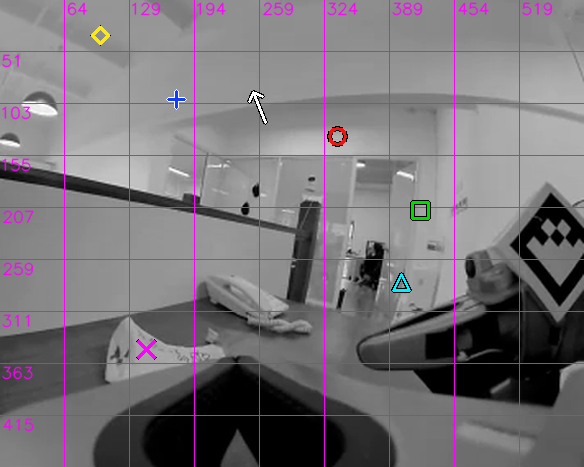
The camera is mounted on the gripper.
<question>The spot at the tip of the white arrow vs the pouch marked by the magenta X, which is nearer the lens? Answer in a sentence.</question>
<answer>The pouch marked by the magenta X is closest.</answer>
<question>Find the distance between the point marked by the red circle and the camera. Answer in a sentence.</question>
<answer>It's about 3.94 metres away.</answer>
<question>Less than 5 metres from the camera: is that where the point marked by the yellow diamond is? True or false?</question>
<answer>True.</answer>
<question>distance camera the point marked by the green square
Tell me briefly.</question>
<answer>Maybe 3.31 metres.</answer>
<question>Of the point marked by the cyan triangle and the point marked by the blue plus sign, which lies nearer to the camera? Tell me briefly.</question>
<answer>The point marked by the blue plus sign.</answer>
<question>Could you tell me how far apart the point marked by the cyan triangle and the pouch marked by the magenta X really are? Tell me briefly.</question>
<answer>Straight line: 3.67 metres.</answer>
